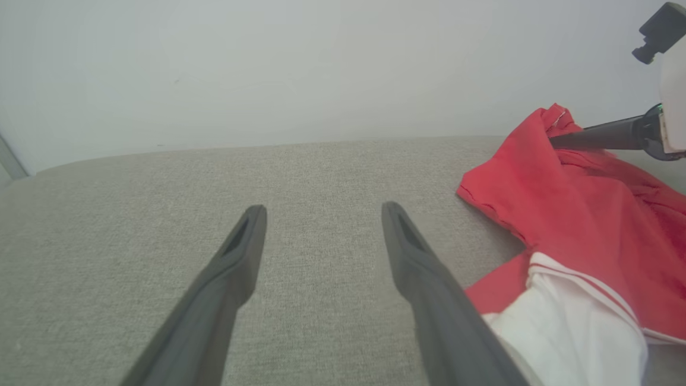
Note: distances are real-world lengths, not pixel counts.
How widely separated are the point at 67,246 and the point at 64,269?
2.9cm

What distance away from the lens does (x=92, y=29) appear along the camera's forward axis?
0.406 metres

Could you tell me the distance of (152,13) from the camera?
406 millimetres

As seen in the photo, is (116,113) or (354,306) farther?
(116,113)

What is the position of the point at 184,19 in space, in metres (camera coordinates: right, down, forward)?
(-0.234, -0.255, 0.416)

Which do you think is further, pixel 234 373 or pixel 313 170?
pixel 313 170

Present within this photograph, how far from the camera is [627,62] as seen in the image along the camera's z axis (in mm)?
532

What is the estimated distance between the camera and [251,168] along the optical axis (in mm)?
324

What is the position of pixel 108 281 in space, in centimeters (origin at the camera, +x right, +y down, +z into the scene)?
(-16.1, 6.1, 19.4)

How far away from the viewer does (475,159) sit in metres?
0.335

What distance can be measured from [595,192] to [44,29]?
0.714 meters

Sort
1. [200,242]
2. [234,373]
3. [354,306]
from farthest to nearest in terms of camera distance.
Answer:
[200,242]
[354,306]
[234,373]

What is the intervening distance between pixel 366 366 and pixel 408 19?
0.477m

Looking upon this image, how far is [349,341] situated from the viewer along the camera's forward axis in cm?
16.4

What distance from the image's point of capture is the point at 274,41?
0.447 metres

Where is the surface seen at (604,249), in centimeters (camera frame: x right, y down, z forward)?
(15.9, 3.5, 17.4)

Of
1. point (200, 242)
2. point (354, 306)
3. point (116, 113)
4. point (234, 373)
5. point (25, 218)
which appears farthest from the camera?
point (116, 113)

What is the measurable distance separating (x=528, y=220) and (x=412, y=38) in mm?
379

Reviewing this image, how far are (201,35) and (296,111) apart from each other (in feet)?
0.598

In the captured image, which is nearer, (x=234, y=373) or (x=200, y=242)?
(x=234, y=373)

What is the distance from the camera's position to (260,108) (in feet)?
1.663

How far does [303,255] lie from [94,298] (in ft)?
0.458

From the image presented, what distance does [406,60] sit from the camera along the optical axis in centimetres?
48.7
